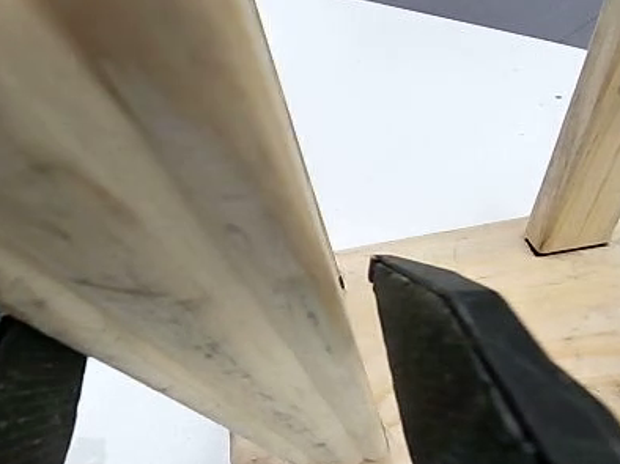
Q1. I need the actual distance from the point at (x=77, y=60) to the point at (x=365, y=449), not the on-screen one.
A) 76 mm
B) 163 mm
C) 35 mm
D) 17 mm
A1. B)

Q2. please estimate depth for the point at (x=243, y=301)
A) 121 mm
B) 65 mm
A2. B)

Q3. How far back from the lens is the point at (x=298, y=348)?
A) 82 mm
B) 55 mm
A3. A)

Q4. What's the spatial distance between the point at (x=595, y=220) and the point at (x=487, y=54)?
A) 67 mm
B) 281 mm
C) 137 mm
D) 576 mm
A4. B)

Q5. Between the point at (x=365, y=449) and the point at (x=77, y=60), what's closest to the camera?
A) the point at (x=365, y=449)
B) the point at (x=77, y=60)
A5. B)

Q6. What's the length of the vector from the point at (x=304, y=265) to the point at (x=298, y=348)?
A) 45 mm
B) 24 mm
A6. B)

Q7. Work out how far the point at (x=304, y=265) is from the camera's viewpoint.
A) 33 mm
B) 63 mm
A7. B)

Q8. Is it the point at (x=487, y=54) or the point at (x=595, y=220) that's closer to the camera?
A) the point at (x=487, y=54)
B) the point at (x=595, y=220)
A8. B)

